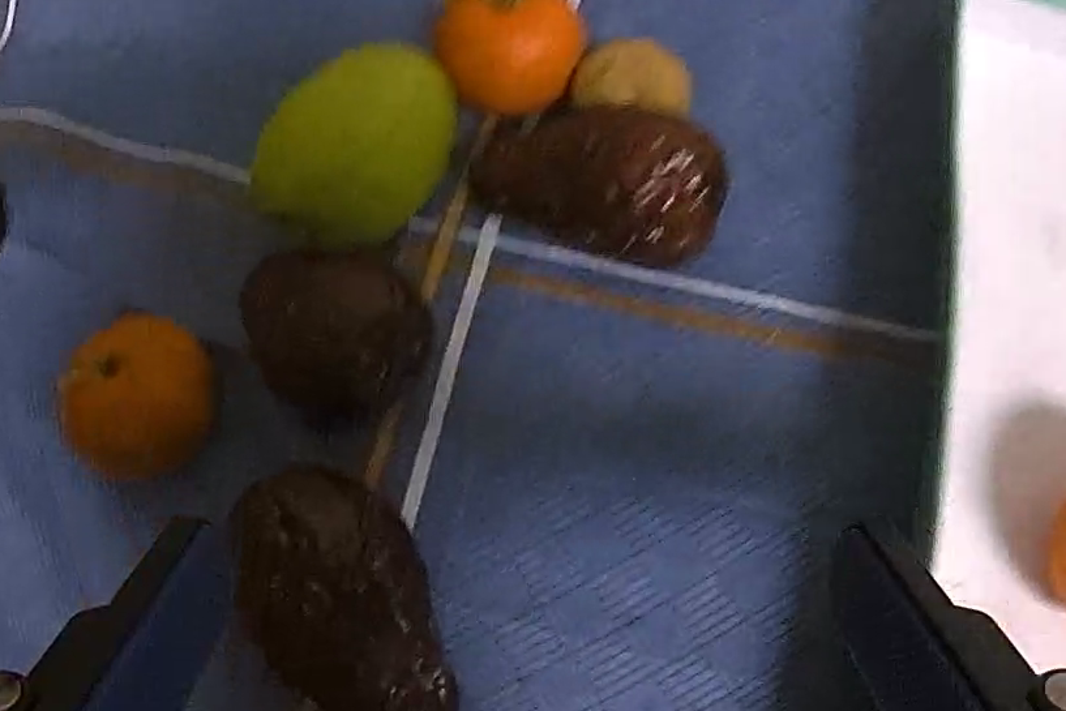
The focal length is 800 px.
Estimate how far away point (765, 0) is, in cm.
19.7
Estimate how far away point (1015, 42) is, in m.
0.179
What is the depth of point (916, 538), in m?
0.138
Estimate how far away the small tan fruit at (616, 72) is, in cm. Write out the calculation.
Physical size ≈ 2.6 cm
Edge pixels: (576, 69), (691, 80)
Size in the image = sqrt((691 - 576)^2 + (80 - 69)^2) = 116 px
Distance from the camera = focal length * physical size / size in the image = 800 * 2.6 / 116 = 17.9 cm
